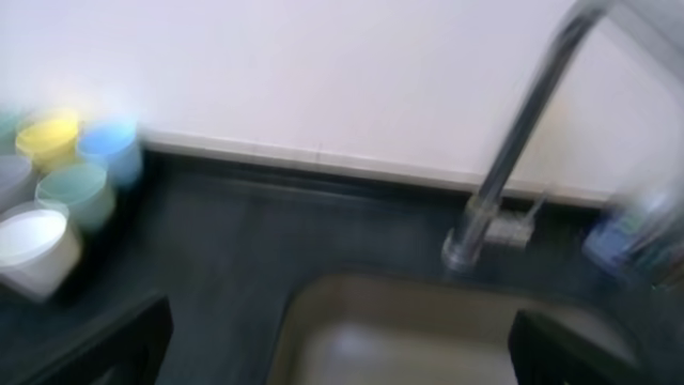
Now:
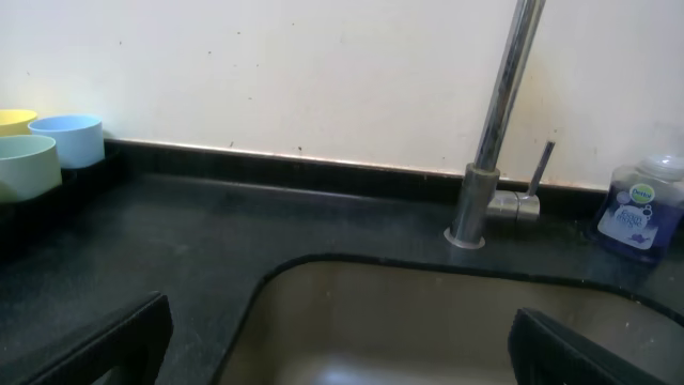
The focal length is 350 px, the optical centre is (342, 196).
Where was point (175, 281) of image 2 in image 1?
[225, 299]
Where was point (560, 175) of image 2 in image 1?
[564, 186]
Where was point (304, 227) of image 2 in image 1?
[323, 238]
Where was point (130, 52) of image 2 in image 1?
[150, 66]
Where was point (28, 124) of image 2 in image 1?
[75, 145]
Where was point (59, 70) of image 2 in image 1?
[85, 79]
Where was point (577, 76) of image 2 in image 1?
[599, 102]
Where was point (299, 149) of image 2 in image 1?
[318, 148]
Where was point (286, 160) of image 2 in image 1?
[306, 165]
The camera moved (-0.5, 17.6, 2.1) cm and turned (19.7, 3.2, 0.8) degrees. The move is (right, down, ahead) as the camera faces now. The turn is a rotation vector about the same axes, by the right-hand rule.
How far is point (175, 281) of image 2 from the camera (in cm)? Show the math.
In image 1: (225, 299)
Lens distortion: small
With the camera's turn undone = (225, 299) rotated by (-19.7, -3.2, -0.8) degrees = (180, 458)
Shift in y = 458 − 281 = 177 px
Pixels from centre = 458 − 196 = 262 px
Depth = (focal length × move down − pixels from centre × move ahead) ÷ shift = (350 × 17.6 − 262 × 2.1) ÷ 177 = (6160 − 550.2) ÷ 177 = 5609.8 ÷ 177 = 31.7 cm
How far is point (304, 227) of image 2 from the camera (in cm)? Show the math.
In image 1: (323, 238)
Lens distortion: small
With the camera's turn undone = (323, 238) rotated by (-19.7, -3.2, -0.8) degrees = (301, 372)
Shift in y = 372 − 227 = 145 px
Pixels from centre = 372 − 196 = 176 px
Depth = (focal length × move down − pixels from centre × move ahead) ÷ shift = (350 × 17.6 − 176 × 2.1) ÷ 145 = (6160 − 369.6) ÷ 145 = 5790.4 ÷ 145 = 39.9 cm
